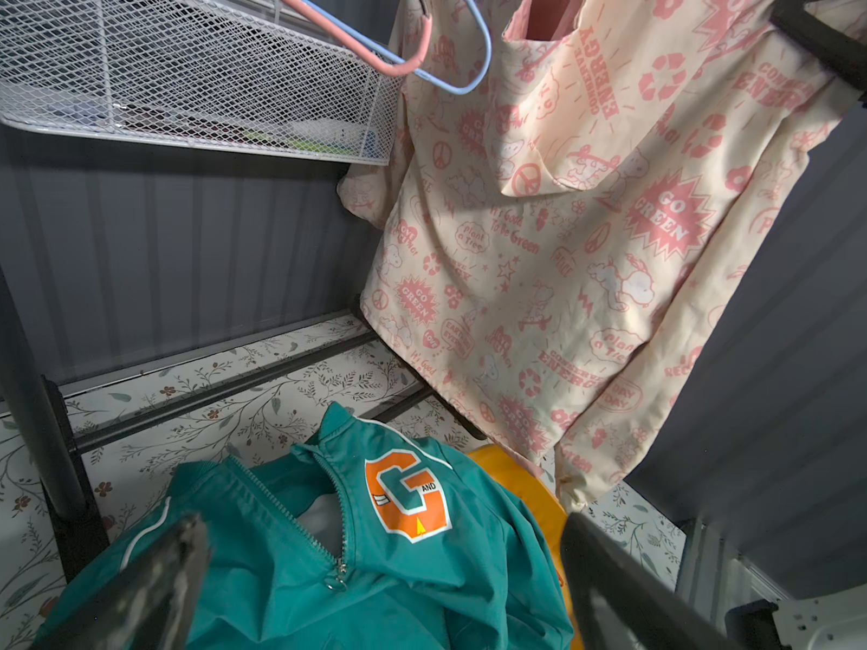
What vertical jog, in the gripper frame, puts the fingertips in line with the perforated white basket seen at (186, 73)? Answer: The gripper should go 5.0in up.
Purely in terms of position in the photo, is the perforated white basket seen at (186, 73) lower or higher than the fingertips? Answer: The perforated white basket seen at (186, 73) is higher in the photo.
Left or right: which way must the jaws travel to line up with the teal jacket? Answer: Going by the photo, right.
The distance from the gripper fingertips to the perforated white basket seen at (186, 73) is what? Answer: 14.4in away.
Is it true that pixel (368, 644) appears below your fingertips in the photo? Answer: Yes.
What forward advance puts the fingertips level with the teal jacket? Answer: Approximately 4.4in.
